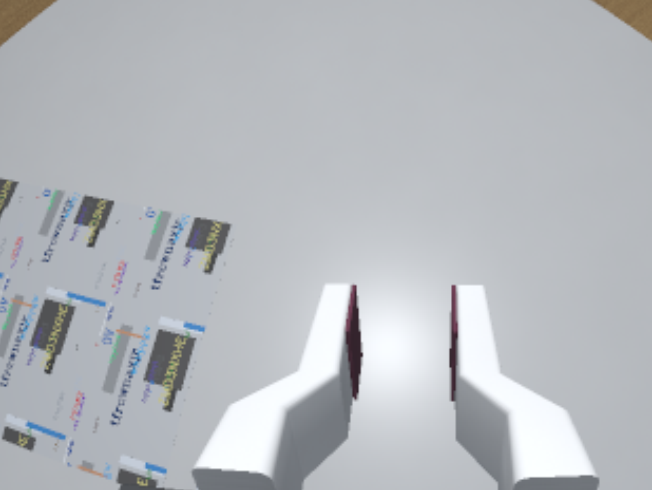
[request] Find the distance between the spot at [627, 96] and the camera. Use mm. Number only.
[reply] 512
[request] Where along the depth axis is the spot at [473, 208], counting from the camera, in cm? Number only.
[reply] 48.8
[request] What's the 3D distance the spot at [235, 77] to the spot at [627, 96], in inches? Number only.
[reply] 13.4
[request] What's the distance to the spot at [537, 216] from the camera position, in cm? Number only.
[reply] 47.9
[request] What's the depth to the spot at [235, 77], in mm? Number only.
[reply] 564
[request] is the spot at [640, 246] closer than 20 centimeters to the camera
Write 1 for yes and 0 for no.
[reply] 0
